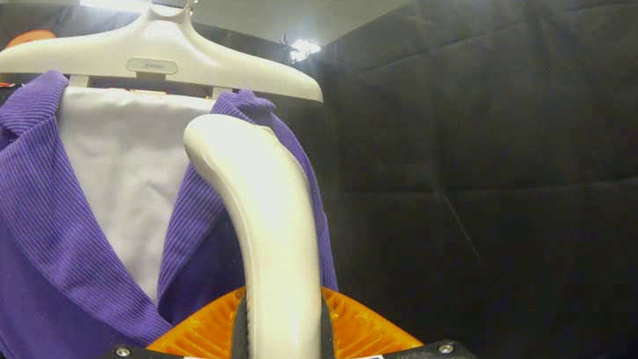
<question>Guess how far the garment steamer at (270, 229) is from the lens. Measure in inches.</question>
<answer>Maybe 4.6 inches.</answer>
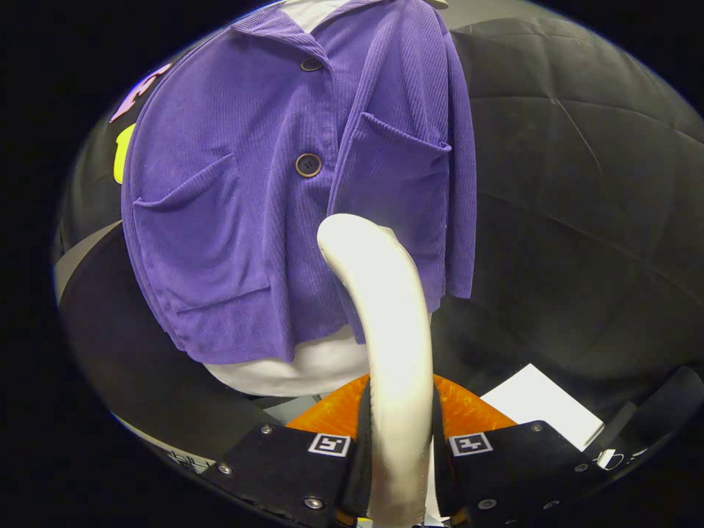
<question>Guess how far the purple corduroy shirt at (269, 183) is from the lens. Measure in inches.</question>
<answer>Maybe 7.0 inches.</answer>
